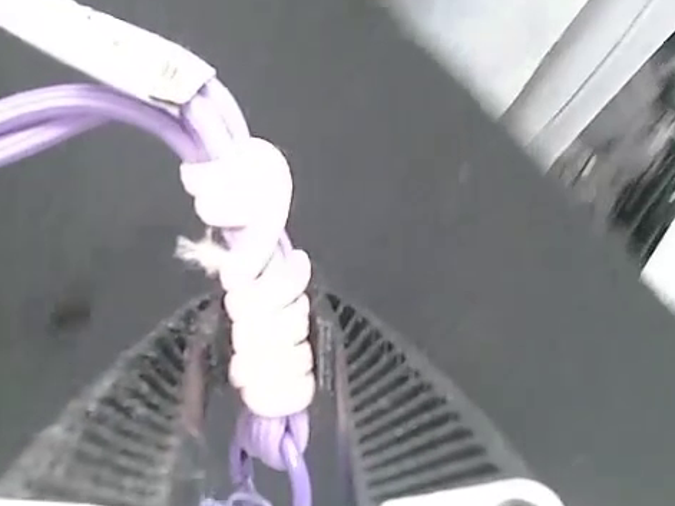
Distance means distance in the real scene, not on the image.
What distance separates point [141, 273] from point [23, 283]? 0.040 m
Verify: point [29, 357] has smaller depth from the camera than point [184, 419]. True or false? false
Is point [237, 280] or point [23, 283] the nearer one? point [237, 280]
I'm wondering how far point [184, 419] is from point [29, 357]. 0.157 m
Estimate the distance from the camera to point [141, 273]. 0.244 m
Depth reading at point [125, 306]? 0.240 m
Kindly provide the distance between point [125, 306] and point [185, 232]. 0.036 m
